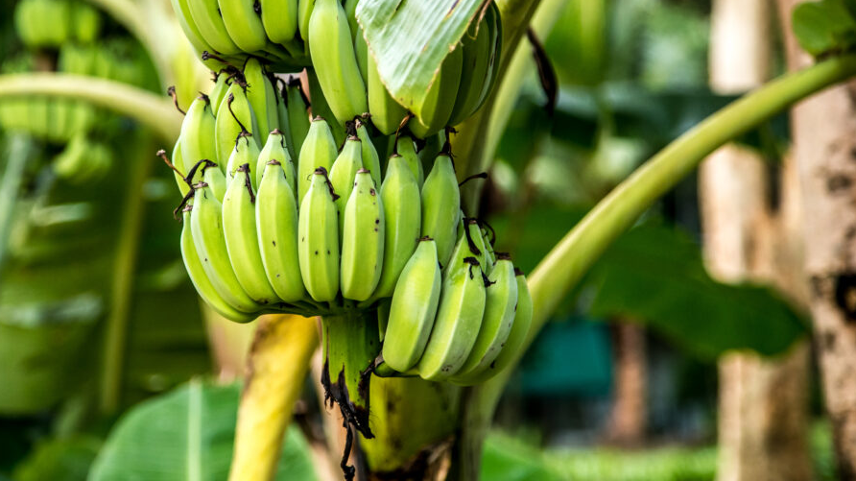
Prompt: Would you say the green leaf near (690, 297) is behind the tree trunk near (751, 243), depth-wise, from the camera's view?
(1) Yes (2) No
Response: 2

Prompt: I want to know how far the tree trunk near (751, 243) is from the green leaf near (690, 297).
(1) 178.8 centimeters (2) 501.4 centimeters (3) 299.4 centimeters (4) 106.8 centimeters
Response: 4

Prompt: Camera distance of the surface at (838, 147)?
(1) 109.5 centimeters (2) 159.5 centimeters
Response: 2

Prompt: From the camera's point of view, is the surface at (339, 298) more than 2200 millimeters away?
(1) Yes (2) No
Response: 2

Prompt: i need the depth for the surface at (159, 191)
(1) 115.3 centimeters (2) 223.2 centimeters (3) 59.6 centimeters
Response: 2

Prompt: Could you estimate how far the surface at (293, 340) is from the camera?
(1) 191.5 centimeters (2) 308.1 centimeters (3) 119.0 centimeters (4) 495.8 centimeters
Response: 3

